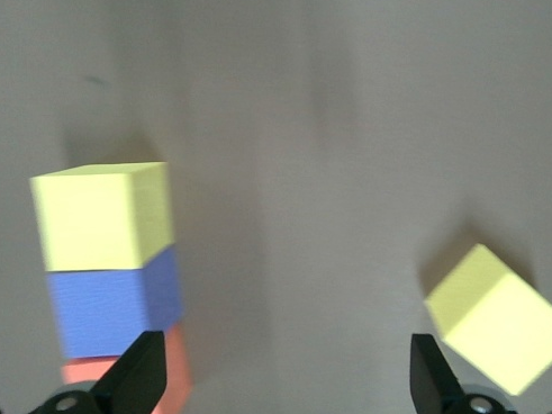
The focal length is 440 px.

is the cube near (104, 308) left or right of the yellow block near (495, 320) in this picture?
left
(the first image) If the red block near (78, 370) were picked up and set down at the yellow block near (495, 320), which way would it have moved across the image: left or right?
right
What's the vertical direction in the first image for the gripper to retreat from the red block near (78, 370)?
up
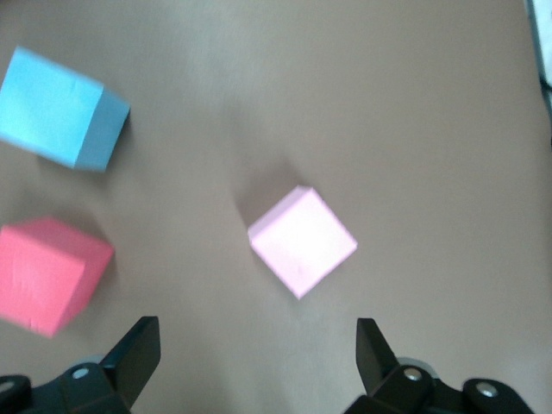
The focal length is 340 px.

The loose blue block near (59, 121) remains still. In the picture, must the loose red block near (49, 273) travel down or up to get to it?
up
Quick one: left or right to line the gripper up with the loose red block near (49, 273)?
left
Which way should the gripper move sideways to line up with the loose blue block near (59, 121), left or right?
left
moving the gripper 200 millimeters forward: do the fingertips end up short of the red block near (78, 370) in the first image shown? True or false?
false
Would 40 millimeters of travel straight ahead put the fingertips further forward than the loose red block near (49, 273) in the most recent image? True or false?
false
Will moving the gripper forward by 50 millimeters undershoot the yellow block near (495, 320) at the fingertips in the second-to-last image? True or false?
true
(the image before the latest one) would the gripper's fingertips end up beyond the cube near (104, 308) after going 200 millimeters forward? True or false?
true
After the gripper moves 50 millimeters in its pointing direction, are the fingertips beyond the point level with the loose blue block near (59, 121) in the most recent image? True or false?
false
